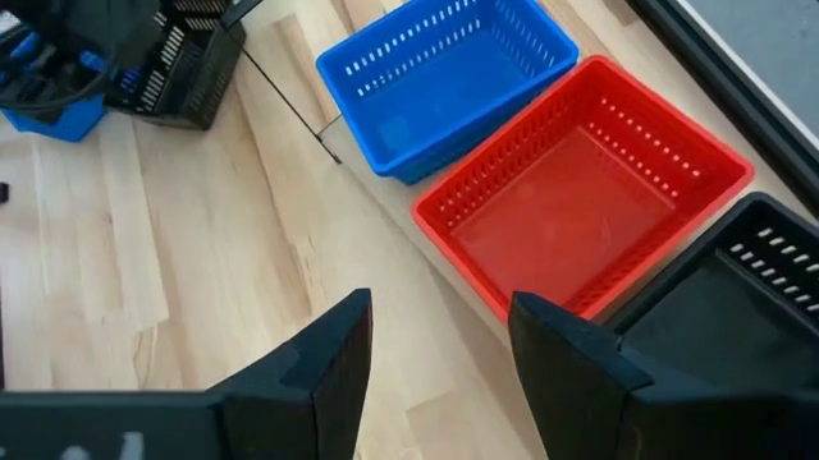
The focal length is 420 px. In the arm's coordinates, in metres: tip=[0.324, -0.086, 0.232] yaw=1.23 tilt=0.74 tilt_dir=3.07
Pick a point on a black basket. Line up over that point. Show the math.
Black basket: at (749, 288)
Spot straight below the gripper: (494, 358)
Offset right in the image ≈ 0.161 m
Offset up in the image ≈ 0.037 m
Image right, in the arm's axes = (cos(yaw), sin(yaw)) = (cos(1.23), sin(1.23)) = (0.334, 0.942)
Image up, in the arm's axes = (-sin(yaw), cos(yaw)) = (-0.942, 0.334)
Move = offset right × image right + offset up × image up = 0.161 × (0.334, 0.942) + 0.037 × (-0.942, 0.334) = (0.019, 0.164) m
New position = tip + move = (0.324, -0.086) + (0.019, 0.164) = (0.343, 0.078) m
Distance to move = √(0.019² + 0.164²) = 0.165 m
Already lined up (within 0.02 m)? 0.165 ≥ 0.02, so no
